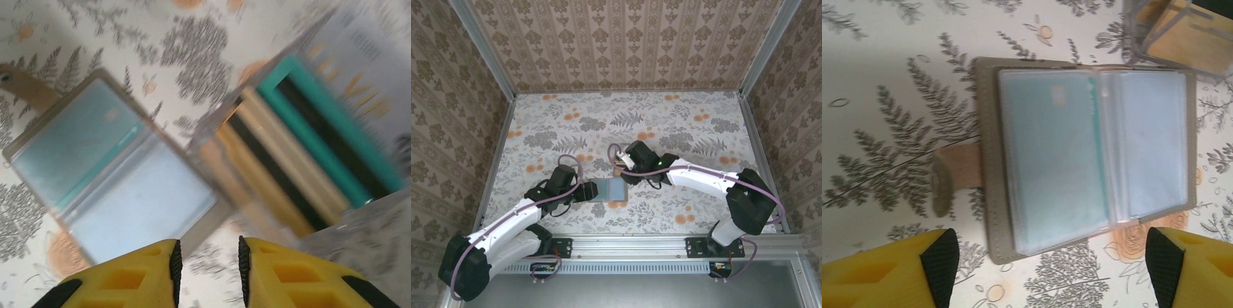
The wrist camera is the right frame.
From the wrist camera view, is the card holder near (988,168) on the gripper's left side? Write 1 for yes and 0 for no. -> 1
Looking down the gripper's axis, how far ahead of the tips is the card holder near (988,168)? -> 0.05 meters
